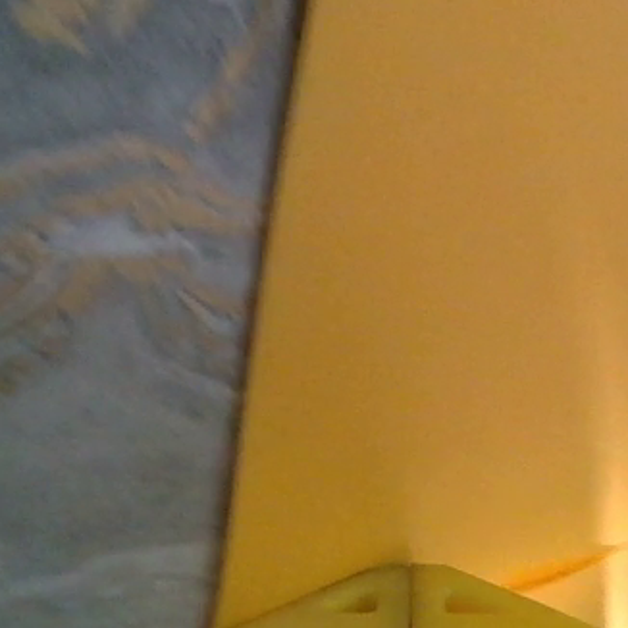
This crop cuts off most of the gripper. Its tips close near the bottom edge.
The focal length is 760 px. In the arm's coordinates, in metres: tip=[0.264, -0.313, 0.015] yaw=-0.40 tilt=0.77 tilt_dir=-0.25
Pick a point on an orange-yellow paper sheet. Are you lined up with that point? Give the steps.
Orange-yellow paper sheet: at (567, 62)
Spot straight below the gripper: (397, 603)
Error right in the picture: about 0.025 m
Error up in the picture: about 0.064 m
Picture right, in the arm's axes = (cos(yaw), sin(yaw)) = (cos(-0.40), sin(-0.40)) = (0.921, -0.389)
Picture up, in the arm's axes = (-sin(yaw), cos(yaw)) = (0.389, 0.921)
Move = error right * picture right + error up * picture up = 0.025 * (0.921, -0.389) + 0.064 * (0.389, 0.921) = (0.048, 0.049) m
Goal = tip + move = (0.264, -0.313) + (0.048, 0.049) = (0.312, -0.264) m
Distance to move = sqrt(0.048^2 + 0.049^2) = 0.069 m
Lined up (within 0.02 m)? 0.069 >= 0.02, so no
